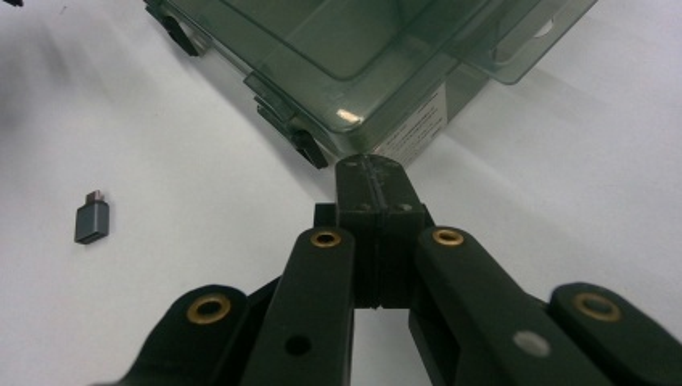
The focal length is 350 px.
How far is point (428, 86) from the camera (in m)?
0.102
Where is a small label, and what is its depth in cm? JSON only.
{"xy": [406, 142], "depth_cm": 12.0}
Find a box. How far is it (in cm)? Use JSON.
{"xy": [365, 69], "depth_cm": 10.1}
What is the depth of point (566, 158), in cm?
11.8
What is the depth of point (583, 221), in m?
0.109
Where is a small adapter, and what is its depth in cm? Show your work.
Pixel: (94, 213)
Opposite edges: (91, 193), (91, 242)
Apparent size = 242 - 193 = 49 px
Physical size ~ 2.5 cm
Depth = focal length * physical size / apparent size = 350 * 2.5 / 49 = 17.9 cm
